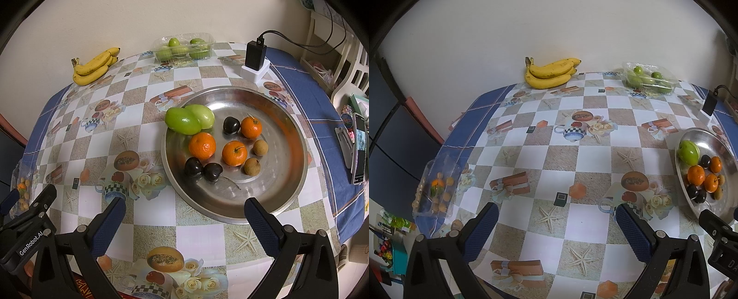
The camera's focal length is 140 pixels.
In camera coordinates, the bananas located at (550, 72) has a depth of 42 cm.
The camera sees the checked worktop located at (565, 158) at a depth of 28 cm.
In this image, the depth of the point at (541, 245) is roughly 20 cm.
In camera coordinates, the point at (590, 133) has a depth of 30 cm.
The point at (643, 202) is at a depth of 20 cm.
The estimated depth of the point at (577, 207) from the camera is 22 cm.
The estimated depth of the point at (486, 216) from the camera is 8 cm.
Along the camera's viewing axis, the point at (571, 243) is 20 cm out.
